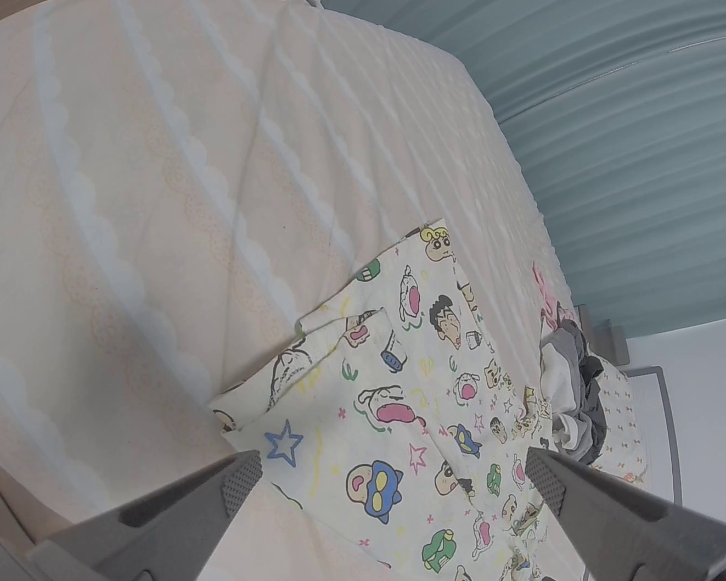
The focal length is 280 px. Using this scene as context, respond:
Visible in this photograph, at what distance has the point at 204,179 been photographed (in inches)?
6.68

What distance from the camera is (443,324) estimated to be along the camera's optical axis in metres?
0.31

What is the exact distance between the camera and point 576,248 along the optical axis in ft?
4.50

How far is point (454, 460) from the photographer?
252mm

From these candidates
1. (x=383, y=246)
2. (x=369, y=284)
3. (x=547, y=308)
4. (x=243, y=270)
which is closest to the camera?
(x=243, y=270)

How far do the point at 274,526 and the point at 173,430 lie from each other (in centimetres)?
7.9

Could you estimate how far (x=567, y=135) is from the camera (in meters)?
1.07

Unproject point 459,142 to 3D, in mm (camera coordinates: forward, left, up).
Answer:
(553, -199, 319)

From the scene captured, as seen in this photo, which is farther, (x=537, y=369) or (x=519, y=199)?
(x=519, y=199)

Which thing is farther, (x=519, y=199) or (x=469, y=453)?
(x=519, y=199)

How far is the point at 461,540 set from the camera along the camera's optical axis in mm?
214

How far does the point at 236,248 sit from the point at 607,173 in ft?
5.40

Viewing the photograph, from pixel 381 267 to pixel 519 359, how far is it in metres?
0.38

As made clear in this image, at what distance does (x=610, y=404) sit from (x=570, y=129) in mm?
1373

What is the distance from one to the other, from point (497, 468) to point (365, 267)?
1.072 feet

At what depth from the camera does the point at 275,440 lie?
0.14m

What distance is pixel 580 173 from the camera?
3.730 feet

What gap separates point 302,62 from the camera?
0.896ft

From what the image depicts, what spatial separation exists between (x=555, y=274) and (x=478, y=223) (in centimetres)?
79.9

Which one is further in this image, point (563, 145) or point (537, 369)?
point (563, 145)

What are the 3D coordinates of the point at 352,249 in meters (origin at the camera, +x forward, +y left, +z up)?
(0.245, 0.010, 0.035)

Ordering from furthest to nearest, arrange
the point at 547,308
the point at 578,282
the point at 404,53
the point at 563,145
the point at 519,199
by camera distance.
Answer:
the point at 578,282
the point at 563,145
the point at 519,199
the point at 547,308
the point at 404,53

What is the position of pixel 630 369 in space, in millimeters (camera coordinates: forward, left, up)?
(1346, -1746, -492)
